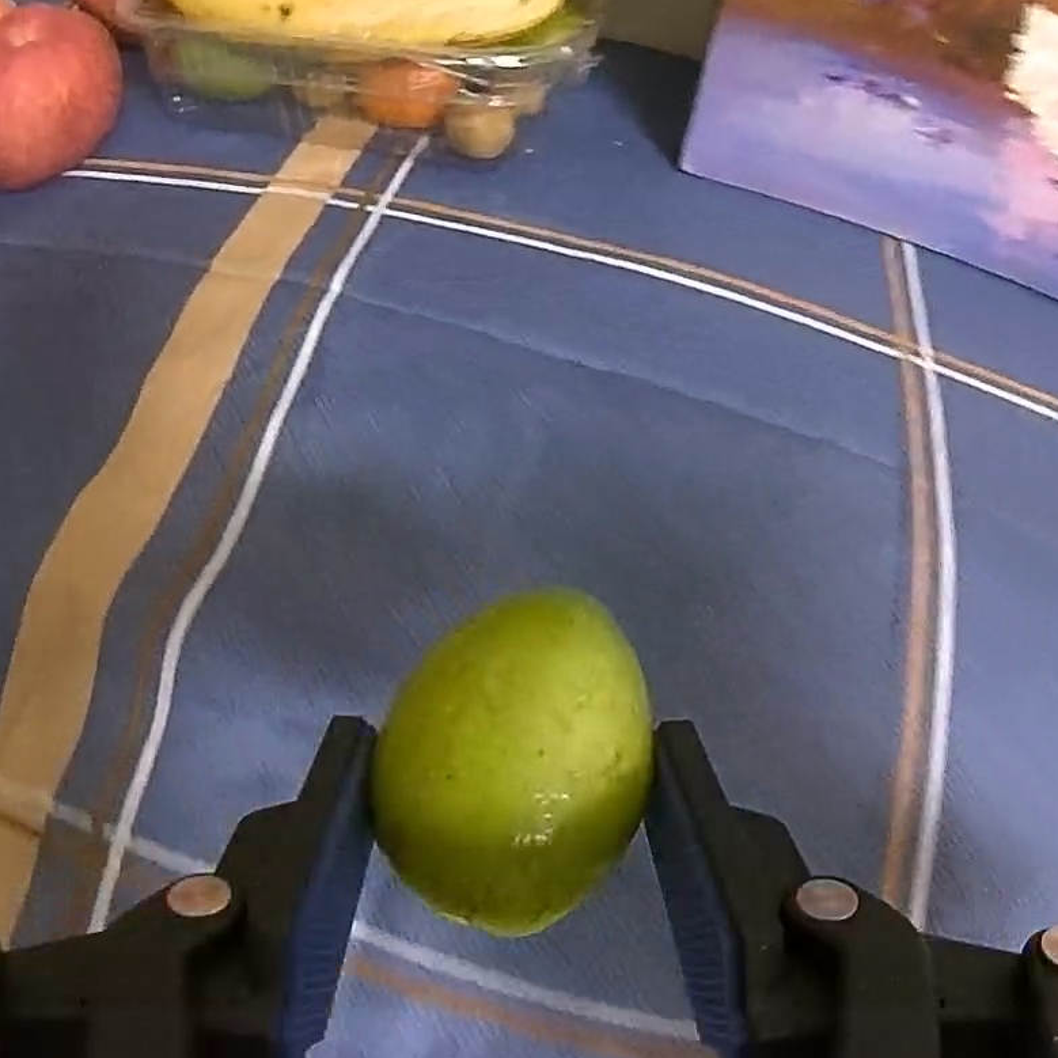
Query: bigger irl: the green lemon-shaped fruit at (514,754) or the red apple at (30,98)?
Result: The red apple.
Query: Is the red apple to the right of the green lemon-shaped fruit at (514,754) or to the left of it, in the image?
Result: Left.
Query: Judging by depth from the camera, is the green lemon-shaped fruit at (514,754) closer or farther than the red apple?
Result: Closer.
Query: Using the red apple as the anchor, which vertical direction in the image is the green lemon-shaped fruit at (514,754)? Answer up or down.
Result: Down.
